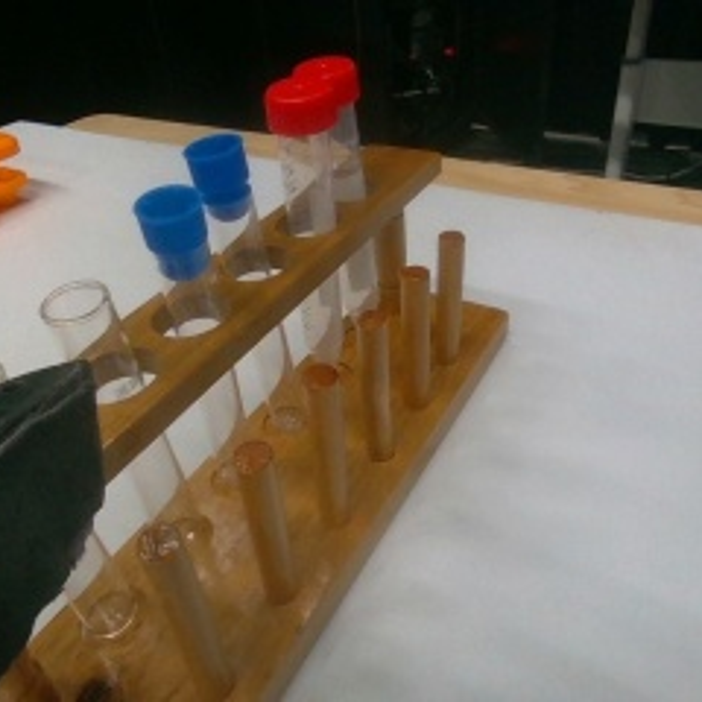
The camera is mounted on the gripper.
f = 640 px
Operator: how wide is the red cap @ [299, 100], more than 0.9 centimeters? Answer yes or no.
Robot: Yes
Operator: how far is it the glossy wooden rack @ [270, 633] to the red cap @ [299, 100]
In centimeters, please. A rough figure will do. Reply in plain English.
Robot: The direct distance between the glossy wooden rack @ [270, 633] and the red cap @ [299, 100] works out to 15 centimeters.
